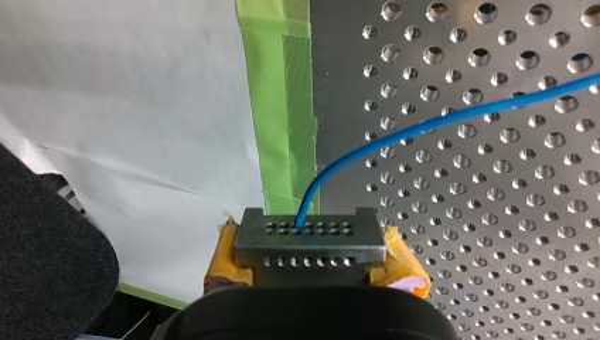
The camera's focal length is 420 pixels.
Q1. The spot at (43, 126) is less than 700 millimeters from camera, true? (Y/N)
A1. Y.

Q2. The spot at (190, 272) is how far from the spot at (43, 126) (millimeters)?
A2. 201

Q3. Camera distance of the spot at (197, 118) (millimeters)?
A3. 298

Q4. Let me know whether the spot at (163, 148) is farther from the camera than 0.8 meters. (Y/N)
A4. N.

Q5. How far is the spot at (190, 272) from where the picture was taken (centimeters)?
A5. 45.7

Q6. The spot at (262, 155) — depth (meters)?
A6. 0.291

